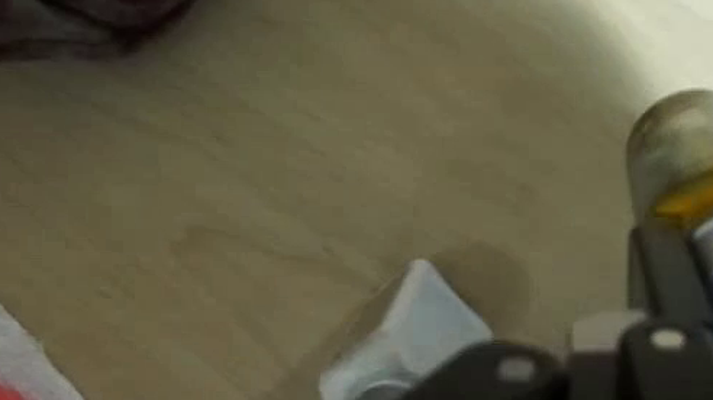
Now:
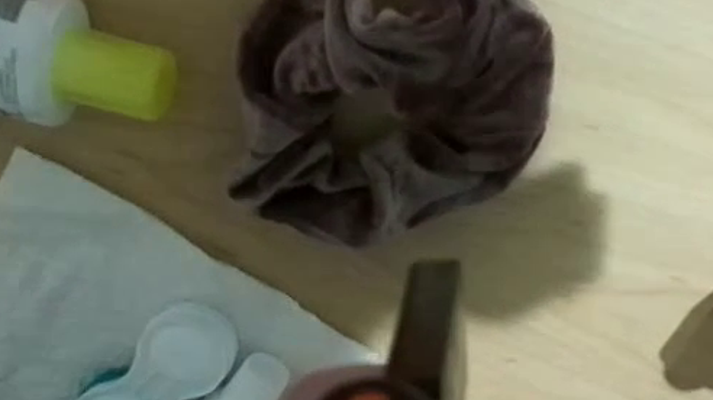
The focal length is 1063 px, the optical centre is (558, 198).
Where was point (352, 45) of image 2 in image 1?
out of view
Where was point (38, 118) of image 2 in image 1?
out of view
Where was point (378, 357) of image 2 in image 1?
out of view
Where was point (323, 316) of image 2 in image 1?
out of view
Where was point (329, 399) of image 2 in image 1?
on the gripper
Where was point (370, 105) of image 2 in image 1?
out of view
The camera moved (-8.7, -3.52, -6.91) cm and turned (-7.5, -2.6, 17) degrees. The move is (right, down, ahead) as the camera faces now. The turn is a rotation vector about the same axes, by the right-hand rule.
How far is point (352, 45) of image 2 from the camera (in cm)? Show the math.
Match in image 1: out of view, so can't triangulate
Depth ≈ 28.7 cm
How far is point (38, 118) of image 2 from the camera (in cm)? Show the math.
Match in image 1: out of view, so can't triangulate
Depth ≈ 30.5 cm
